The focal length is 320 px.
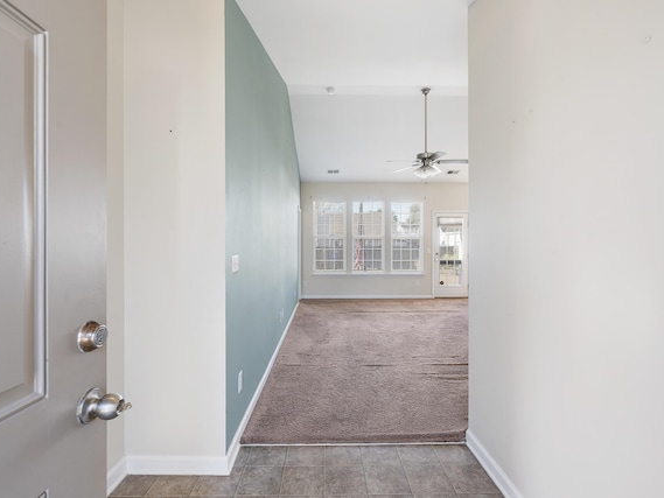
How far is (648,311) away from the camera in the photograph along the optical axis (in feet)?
3.07

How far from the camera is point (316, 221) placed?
755 cm

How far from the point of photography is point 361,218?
7572mm

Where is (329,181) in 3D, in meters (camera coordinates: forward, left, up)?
(7.45, 0.05, 1.55)

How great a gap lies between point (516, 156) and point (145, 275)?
2032 mm

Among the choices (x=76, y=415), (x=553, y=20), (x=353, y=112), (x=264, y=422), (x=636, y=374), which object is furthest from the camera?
(x=353, y=112)

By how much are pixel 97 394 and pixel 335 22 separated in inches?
105

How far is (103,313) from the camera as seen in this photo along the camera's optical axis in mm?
768

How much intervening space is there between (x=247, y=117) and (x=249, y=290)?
4.08 ft

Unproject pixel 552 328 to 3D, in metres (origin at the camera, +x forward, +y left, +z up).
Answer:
(1.31, -0.90, -0.32)

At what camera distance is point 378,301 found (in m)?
7.15

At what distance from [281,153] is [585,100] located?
10.9 ft

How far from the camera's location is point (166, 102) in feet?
5.86

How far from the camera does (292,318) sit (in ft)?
17.5

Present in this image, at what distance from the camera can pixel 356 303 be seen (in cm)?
684

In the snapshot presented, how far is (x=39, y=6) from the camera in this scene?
584 mm

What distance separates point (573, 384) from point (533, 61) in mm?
1345

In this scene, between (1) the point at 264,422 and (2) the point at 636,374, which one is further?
(1) the point at 264,422

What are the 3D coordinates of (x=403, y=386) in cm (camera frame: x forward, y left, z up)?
(280, -62, -120)

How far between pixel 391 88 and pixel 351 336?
3.26 m

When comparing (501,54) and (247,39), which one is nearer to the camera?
(501,54)

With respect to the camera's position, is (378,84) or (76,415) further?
(378,84)

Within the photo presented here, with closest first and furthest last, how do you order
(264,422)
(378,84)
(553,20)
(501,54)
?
1. (553,20)
2. (501,54)
3. (264,422)
4. (378,84)
